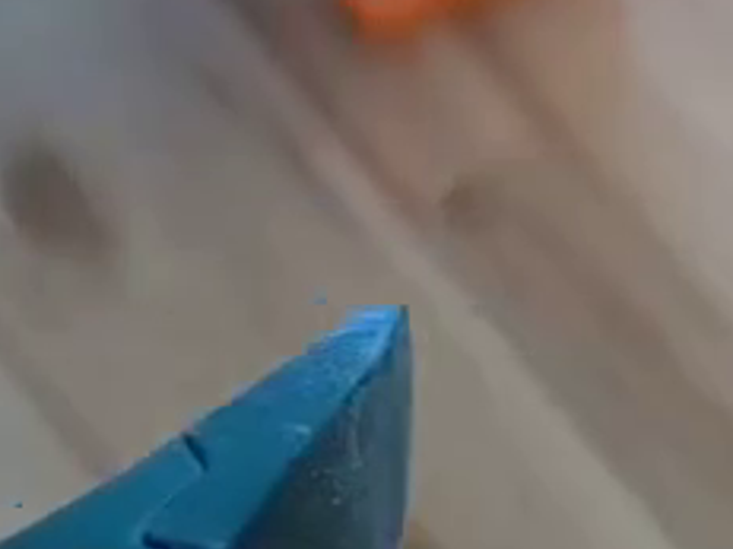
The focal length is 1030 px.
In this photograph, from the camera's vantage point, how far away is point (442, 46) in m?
0.288

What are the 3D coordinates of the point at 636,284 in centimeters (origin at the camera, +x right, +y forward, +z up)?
(7.3, 27.5, -0.3)

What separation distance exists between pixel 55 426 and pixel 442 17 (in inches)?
5.72

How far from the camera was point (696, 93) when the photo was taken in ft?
0.950

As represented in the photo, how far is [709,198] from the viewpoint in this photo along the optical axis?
0.282 metres

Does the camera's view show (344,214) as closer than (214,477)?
No

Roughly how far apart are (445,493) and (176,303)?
0.266 ft

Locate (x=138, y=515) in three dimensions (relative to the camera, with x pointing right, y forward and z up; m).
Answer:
(-0.014, 0.069, -0.015)

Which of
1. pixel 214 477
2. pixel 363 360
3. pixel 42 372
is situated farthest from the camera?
pixel 42 372

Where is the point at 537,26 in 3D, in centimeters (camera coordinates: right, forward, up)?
(5.0, 29.2, 7.2)

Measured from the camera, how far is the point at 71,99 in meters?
0.279

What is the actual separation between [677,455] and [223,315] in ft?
0.396

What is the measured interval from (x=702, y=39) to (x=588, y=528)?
5.71 inches

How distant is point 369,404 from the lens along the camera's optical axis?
90 mm

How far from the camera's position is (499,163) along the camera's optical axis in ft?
0.921

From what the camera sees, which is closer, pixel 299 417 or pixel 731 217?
pixel 299 417

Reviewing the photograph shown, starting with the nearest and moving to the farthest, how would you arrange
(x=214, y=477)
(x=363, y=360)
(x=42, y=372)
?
(x=214, y=477)
(x=363, y=360)
(x=42, y=372)

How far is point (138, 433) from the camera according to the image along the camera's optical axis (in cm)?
26.0

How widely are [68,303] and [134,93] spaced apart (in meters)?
0.057

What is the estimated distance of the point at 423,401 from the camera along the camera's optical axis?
10.40 inches

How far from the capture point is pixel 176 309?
0.875ft

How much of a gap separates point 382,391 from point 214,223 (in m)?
0.185

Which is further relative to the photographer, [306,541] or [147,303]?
[147,303]
